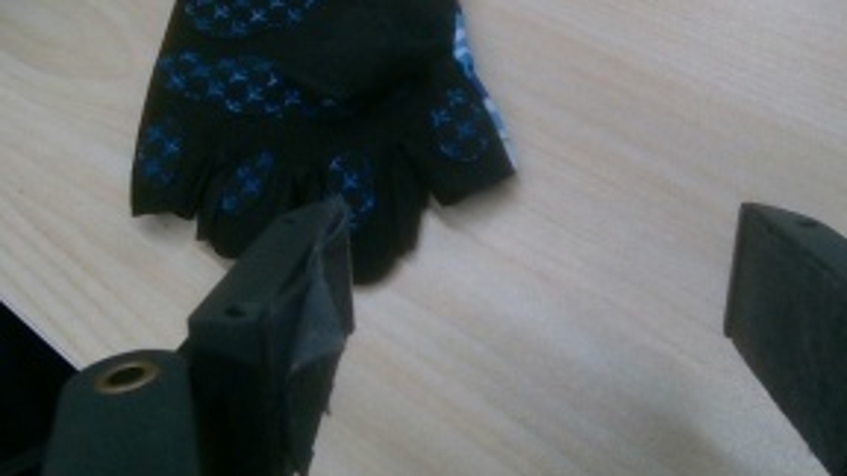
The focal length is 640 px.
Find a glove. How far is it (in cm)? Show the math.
Position in the image: (319, 101)
Edge pixels: (146, 107), (470, 65)
Span in pixels = sqrt((470 - 146)^2 + (107 - 65)^2) = 327 px
Actual span: about 8.1 cm
Depth = focal length * actual span / span in pixels = 640 * 8.1 / 327 = 15.9 cm
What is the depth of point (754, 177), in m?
0.149
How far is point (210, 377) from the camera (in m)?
0.065
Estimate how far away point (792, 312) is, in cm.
8.3
